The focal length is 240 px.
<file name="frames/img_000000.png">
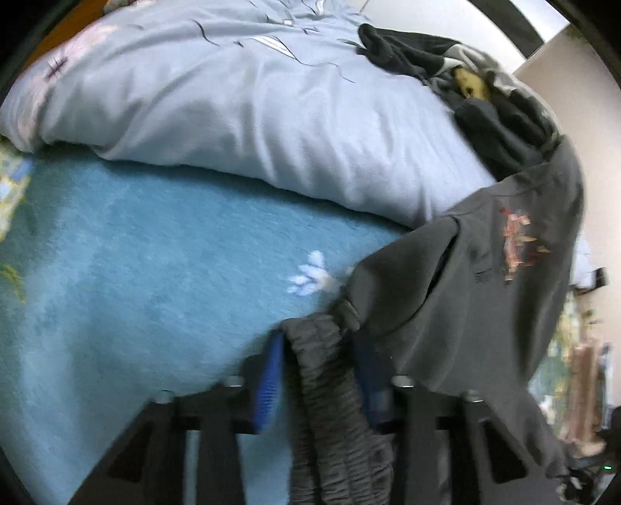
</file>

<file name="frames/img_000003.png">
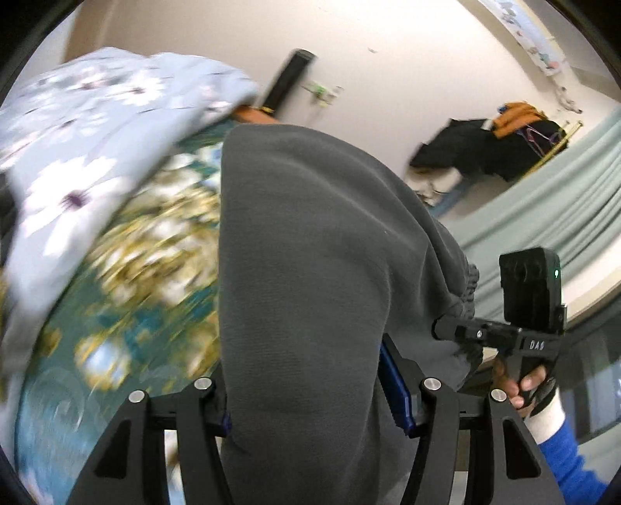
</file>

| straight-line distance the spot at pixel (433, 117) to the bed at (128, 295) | 187.7 centimeters |
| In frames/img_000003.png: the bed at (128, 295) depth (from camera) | 26.3 centimeters |
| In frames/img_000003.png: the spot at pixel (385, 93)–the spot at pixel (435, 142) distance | 48.0 centimeters |
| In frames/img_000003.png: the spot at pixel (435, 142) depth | 133.7 centimeters |
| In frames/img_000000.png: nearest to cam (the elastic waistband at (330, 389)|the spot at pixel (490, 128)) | the elastic waistband at (330, 389) |
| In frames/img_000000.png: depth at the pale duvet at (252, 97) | 9.3 centimeters |
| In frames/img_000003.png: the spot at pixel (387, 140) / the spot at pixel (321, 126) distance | 49.4 centimeters |
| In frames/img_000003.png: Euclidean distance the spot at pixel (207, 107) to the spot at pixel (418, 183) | 155.5 centimeters |
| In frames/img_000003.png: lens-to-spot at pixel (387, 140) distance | 151.4 centimeters |
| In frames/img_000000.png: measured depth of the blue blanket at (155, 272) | 10.0 centimeters |
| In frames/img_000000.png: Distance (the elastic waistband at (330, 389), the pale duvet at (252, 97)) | 14.4 centimeters |
